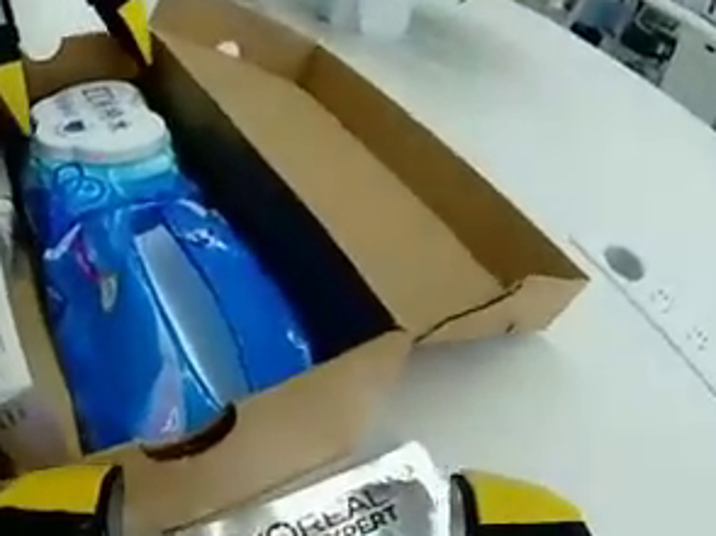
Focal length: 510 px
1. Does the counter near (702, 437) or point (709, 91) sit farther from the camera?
point (709, 91)
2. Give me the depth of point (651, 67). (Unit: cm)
323.7 cm
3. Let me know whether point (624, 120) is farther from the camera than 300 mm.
yes
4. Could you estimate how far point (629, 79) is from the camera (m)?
0.780 m
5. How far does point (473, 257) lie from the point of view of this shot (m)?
0.318 m
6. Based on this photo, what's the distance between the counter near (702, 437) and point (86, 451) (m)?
0.353 m
